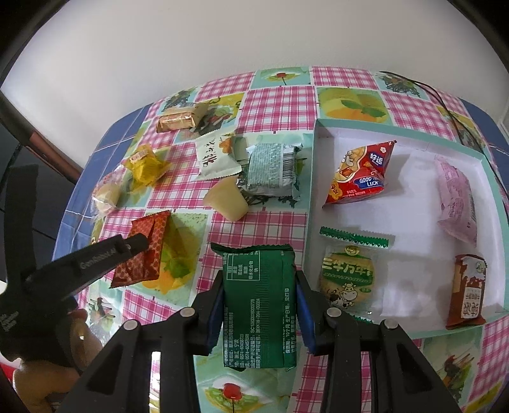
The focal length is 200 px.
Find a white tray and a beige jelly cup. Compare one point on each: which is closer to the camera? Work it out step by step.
White tray: pixel (416, 271), depth ≈ 14.2 cm
Beige jelly cup: pixel (225, 198), depth ≈ 19.3 cm
Depths: 14.2 < 19.3
Closer: white tray
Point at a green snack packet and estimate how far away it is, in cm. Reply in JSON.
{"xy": [258, 274], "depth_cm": 10.3}
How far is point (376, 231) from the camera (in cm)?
16.9
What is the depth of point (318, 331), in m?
0.068
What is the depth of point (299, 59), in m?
0.294
